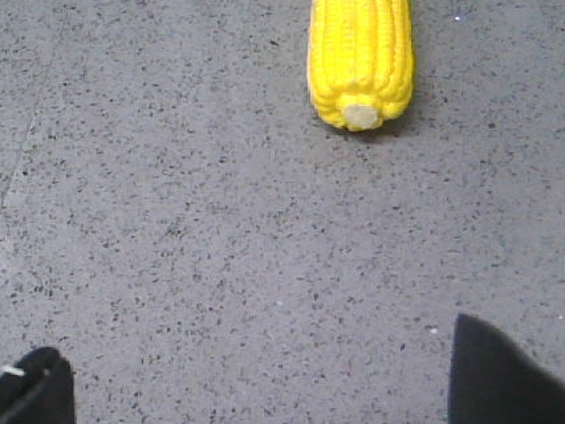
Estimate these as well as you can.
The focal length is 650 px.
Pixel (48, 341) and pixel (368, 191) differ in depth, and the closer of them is pixel (48, 341).
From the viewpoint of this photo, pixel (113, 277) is 28.6 cm away.
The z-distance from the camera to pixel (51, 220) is 30.1 cm.
